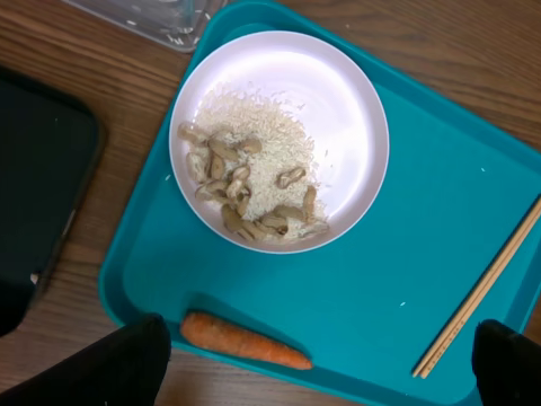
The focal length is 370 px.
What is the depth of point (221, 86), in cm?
30.5
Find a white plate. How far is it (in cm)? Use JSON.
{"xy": [284, 61], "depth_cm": 31.3}
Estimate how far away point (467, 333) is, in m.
0.396
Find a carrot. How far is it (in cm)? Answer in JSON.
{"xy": [216, 336], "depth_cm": 30.7}
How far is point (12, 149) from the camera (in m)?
0.282
